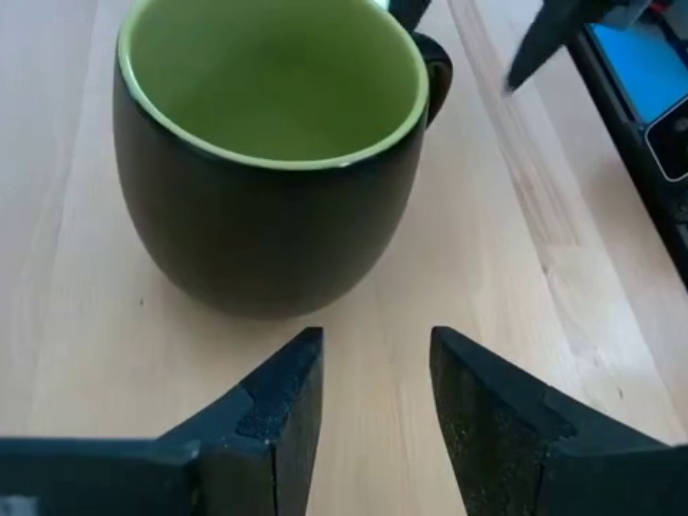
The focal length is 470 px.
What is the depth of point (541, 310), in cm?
23.1
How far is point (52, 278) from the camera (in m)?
0.189
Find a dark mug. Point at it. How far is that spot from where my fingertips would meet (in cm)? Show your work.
Where the fingertips would meet: pixel (375, 344), depth ≈ 11.0 cm
Dark mug: pixel (281, 92), depth ≈ 17.0 cm
Forward = object depth - fingertip depth = 17.0 - 11.0 = 6.0 cm
Right of the fingertips ≈ -2.9 cm
Down from the fingertips ≈ -8.2 cm
Total distance = √(forward² + right² + down²) = √(6.0² + (-2.9)² + (-8.2)²) = 10.6 cm
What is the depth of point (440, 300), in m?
0.222
